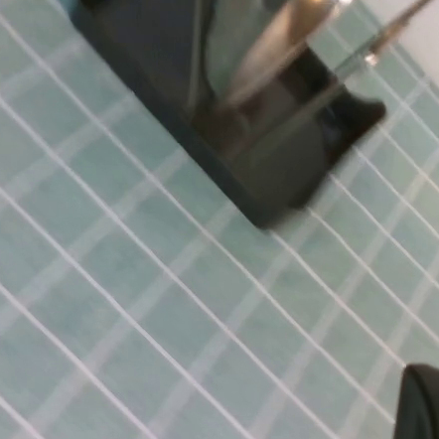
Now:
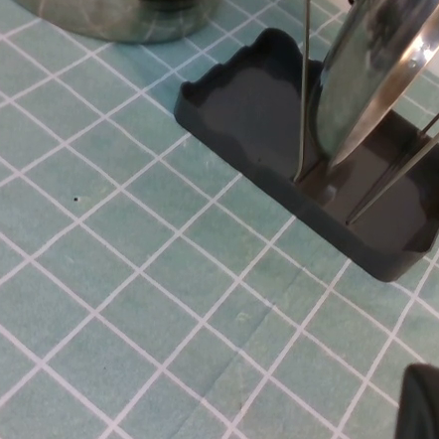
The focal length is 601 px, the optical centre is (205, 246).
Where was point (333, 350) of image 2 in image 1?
[199, 296]
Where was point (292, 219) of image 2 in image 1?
[183, 153]
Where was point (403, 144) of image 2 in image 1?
[313, 83]
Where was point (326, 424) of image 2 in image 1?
[177, 370]
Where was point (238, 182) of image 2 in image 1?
[128, 102]
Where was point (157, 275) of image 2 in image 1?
[24, 201]
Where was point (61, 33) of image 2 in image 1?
out of view
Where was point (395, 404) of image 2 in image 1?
[249, 355]
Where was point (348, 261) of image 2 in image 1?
[231, 206]
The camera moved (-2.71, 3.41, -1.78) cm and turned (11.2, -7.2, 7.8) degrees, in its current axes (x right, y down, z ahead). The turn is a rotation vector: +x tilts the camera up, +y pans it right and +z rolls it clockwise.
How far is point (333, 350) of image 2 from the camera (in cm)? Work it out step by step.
Match in image 1: (199, 296)
Lens distortion: small
Without the rotation = (199, 296) rotated by (-11.2, 7.2, -7.8) degrees = (291, 414)
Disparity in y = 414 − 350 = 64 px
Pixels from centre = 414 − 246 = 168 px
Depth = (focal length × move down − pixels from centre × move ahead) ÷ disparity = (601 × 3.41 − 168 × (-1.78)) ÷ 64 = (2049.41 − (-299.04)) ÷ 64 = 2348.45 ÷ 64 = 36.7 cm
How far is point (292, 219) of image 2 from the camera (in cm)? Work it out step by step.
Match in image 1: (183, 153)
Lens distortion: small
Without the rotation = (183, 153) rotated by (-11.2, 7.2, -7.8) degrees = (254, 270)
Disparity in y = 270 − 219 = 51 px
Pixels from centre = 270 − 246 = 24 px
Depth = (focal length × move down − pixels from centre × move ahead) ÷ disparity = (601 × 3.41 − 24 × (-1.78)) ÷ 51 = (2049.41 − (-42.72)) ÷ 51 = 2092.13 ÷ 51 = 41.0 cm
